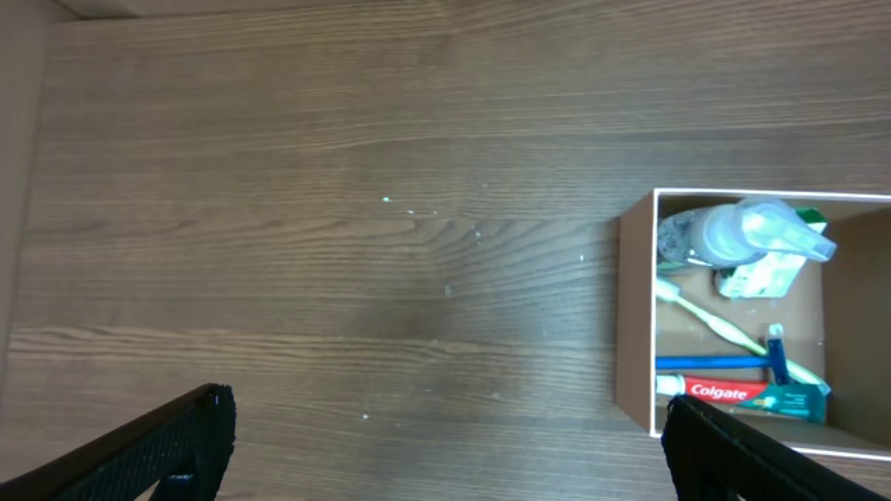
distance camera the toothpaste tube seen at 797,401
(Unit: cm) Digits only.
40

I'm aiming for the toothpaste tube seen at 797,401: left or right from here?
right

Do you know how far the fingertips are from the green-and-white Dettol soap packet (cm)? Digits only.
40

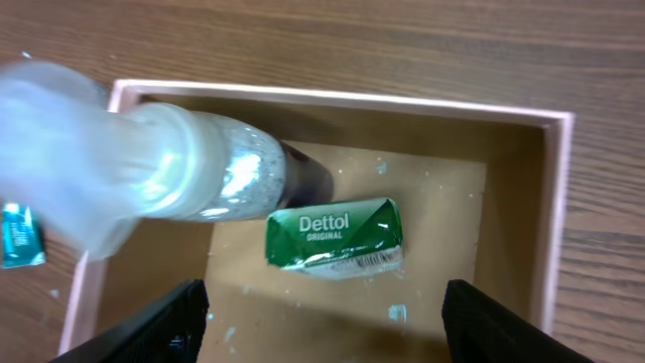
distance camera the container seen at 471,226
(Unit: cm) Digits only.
20

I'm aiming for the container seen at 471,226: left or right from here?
right

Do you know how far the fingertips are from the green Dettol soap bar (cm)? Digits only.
4

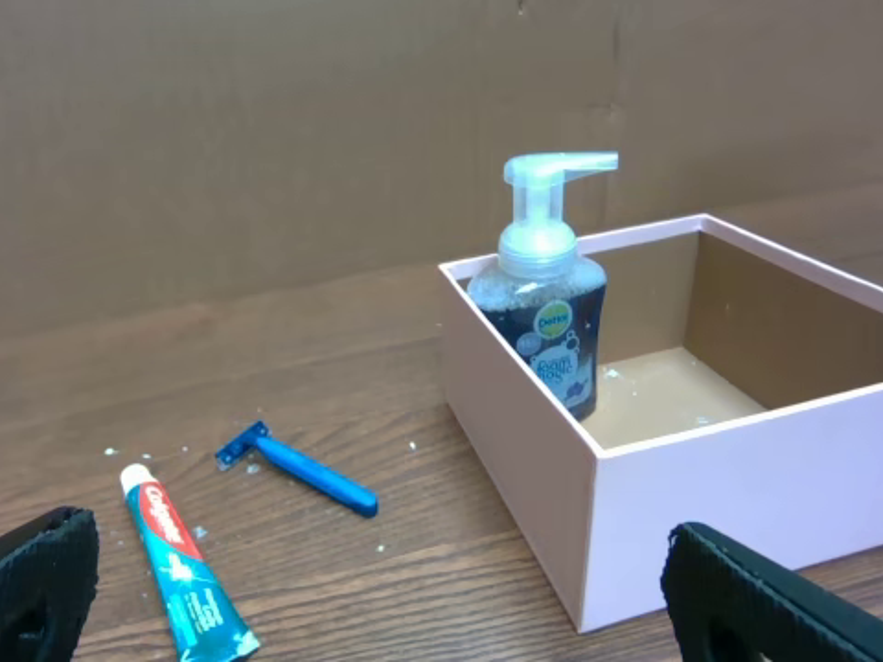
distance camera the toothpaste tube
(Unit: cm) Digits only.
27

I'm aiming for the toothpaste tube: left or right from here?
left

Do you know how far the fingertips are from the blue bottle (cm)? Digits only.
25

